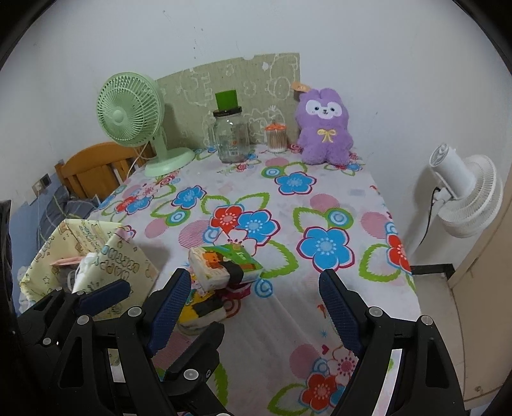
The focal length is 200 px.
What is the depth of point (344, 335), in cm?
7.5
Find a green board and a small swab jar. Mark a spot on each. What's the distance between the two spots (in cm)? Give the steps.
Green board: pixel (231, 80), depth ≈ 47.0 cm
Small swab jar: pixel (277, 136), depth ≈ 48.7 cm
Offset in the image plane ≈ 22.7 cm
Depth offset = 48.7 - 47.0 = 1.7 cm
Total distance = √(offset in the image plane² + depth offset²) = √(22.7² + 1.7²) = 22.8 cm
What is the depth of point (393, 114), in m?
0.420
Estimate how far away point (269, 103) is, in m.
0.503
